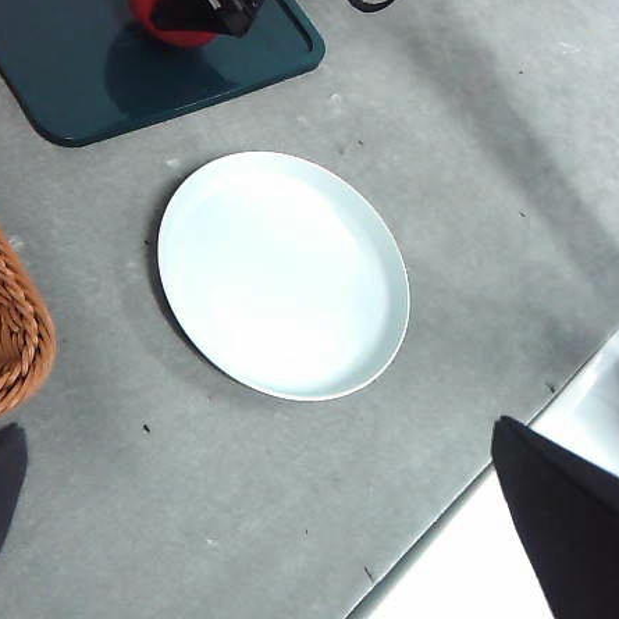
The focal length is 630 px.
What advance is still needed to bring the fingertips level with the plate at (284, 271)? about 319 millimeters
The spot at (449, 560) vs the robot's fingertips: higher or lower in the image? lower
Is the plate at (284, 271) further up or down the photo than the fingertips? up
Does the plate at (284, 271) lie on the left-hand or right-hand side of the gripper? right
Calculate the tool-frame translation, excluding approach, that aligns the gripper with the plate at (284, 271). right by 15 millimeters / down by 77 millimeters
